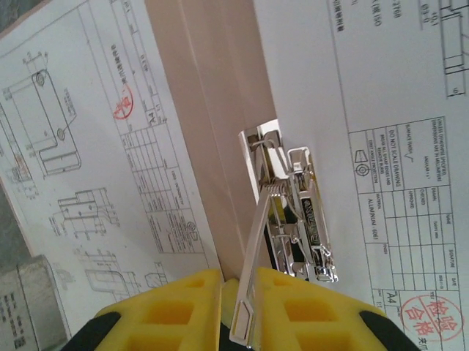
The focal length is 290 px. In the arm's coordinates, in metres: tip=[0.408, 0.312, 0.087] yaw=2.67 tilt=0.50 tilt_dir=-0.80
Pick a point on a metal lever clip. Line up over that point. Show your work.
Metal lever clip: at (302, 220)
Going straight down, the gripper lands at: (291, 212)
Offset right in the image ≈ 0.005 m
Offset up in the image ≈ -0.003 m
Image right, in the arm's axes = (cos(yaw), sin(yaw)) = (cos(2.67), sin(2.67)) = (-0.891, 0.454)
Image up, in the arm's axes = (-sin(yaw), cos(yaw)) = (-0.454, -0.891)
Move = offset right × image right + offset up × image up = 0.005 × (-0.891, 0.454) + (-0.003) × (-0.454, -0.891) = (-0.003, 0.005) m
New position = tip + move = (0.408, 0.312) + (-0.003, 0.005) = (0.405, 0.317) m
Distance to move = √((-0.003)² + 0.005²) = 0.006 m
Already lined up (within 0.02 m)? 0.006 < 0.02, so yes
